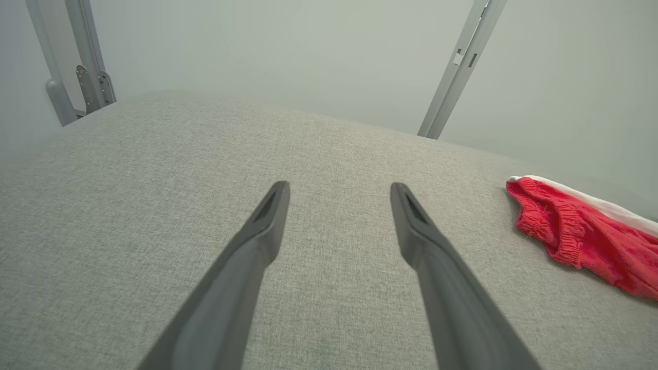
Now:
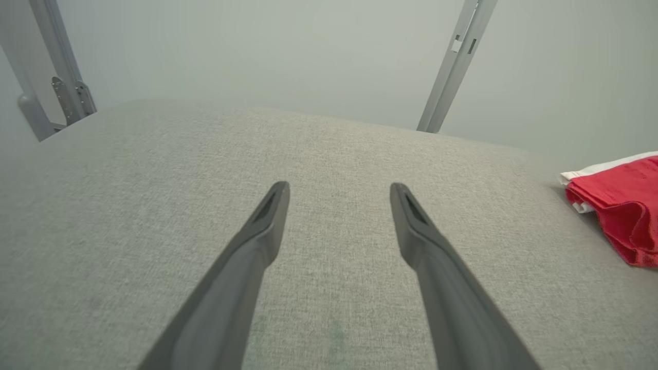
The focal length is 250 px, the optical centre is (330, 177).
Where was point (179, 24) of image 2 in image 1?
[200, 24]
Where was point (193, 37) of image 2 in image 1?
[212, 37]
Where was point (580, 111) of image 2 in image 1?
[574, 127]
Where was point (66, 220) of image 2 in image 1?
[105, 184]
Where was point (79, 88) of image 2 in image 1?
[101, 77]
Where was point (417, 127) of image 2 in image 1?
[418, 133]
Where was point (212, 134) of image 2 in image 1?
[229, 124]
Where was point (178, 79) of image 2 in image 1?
[195, 75]
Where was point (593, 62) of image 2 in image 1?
[589, 81]
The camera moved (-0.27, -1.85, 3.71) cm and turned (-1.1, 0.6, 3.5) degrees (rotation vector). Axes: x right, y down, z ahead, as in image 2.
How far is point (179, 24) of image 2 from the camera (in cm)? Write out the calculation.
In image 1: (200, 24)
Lens distortion: small
Without the rotation = (200, 24) rotated by (1.1, -0.6, -3.5) degrees = (186, 25)
Parallax in x = 186 − 179 = 7 px, too small to triangulate
Depth ≈ 58.7 cm
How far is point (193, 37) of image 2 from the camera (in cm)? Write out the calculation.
In image 1: (212, 37)
Lens distortion: small
Without the rotation = (212, 37) rotated by (1.1, -0.6, -3.5) degrees = (199, 38)
Parallax in x = 199 − 193 = 6 px, too small to triangulate
Depth ≈ 60.6 cm
